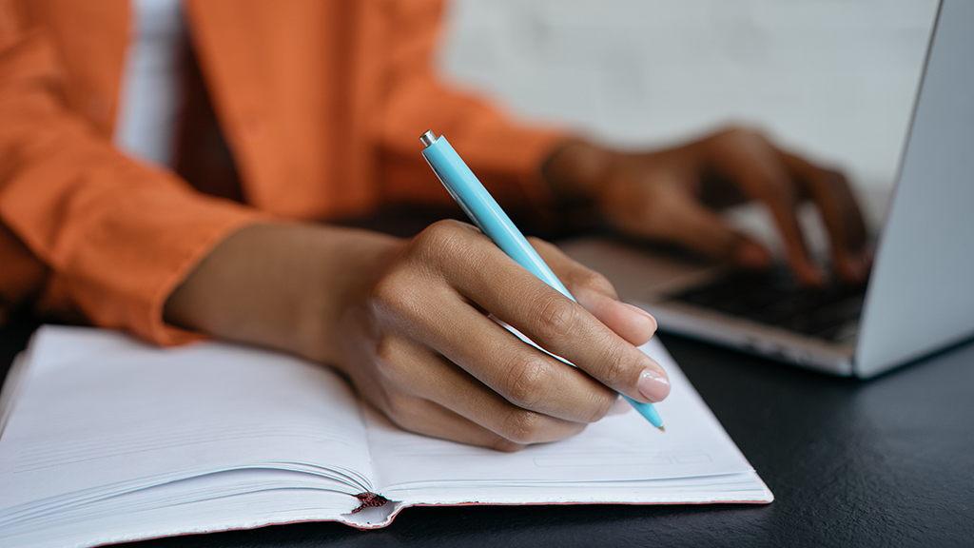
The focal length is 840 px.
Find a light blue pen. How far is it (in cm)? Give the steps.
Pixel: (498, 225)
Edges: (422, 134), (665, 430)
Span in pixels = √((665 - 422)² + (430 - 134)²) = 383 px
True span ≈ 14.1 cm
Distance = focal length × true span / span in pixels = 840 × 14.1 / 383 = 30.9 cm
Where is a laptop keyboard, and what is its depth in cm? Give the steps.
Pixel: (783, 303)
Edges: (672, 296), (857, 313)
Span in pixels = √((857 - 672)² + (313 - 296)²) = 186 px
True span ≈ 10.4 cm
Distance = focal length × true span / span in pixels = 840 × 10.4 / 186 = 47.0 cm
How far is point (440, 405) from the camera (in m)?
0.334
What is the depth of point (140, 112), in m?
0.662
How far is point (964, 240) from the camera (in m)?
0.382
